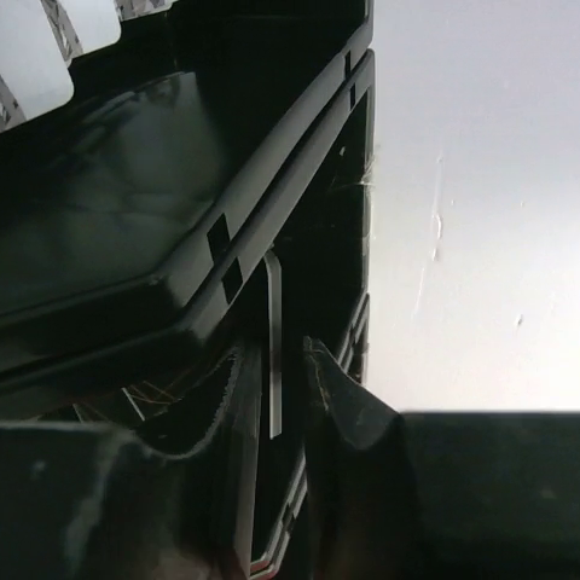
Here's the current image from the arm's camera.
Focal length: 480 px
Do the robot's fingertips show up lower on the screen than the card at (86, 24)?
yes
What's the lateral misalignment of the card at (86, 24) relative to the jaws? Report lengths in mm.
left: 43 mm
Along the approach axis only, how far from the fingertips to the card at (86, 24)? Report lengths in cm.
3.4 cm
